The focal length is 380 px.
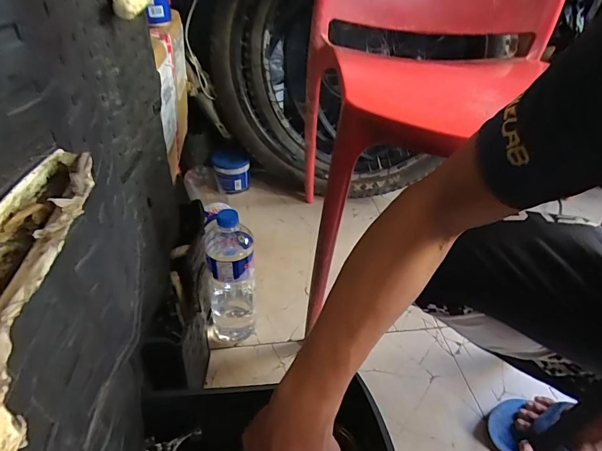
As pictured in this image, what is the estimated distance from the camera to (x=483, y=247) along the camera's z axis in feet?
1.533

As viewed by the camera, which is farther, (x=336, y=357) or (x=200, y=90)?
(x=200, y=90)

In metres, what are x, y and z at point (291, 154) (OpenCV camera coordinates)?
(-0.025, -0.193, 1.020)

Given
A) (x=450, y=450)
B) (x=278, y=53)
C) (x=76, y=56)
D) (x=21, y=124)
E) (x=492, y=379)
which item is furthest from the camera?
(x=278, y=53)

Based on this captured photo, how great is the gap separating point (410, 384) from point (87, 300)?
0.603 metres

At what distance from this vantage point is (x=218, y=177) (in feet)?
3.337

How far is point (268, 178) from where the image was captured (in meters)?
1.102

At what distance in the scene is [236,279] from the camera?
0.579 m

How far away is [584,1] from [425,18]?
0.478 metres

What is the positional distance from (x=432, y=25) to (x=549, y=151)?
0.558 metres

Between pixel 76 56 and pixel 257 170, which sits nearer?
pixel 76 56

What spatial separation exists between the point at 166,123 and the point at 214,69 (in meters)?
0.414

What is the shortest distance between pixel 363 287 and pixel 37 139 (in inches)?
11.07

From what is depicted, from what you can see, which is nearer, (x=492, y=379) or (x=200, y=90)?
(x=492, y=379)

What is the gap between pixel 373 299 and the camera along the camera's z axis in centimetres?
34.1

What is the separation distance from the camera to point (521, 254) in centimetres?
45.5

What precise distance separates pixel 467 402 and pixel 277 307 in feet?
1.216

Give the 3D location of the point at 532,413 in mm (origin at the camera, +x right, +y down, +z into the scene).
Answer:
(363, 294, 590)

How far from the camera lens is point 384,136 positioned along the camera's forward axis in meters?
0.432

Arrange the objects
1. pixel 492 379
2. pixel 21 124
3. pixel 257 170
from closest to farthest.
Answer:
pixel 21 124
pixel 492 379
pixel 257 170

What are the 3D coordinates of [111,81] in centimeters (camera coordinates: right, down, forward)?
(-16.2, -12.3, 32.2)

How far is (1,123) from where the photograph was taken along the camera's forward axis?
111 mm

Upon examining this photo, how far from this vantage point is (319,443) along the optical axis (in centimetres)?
31.2
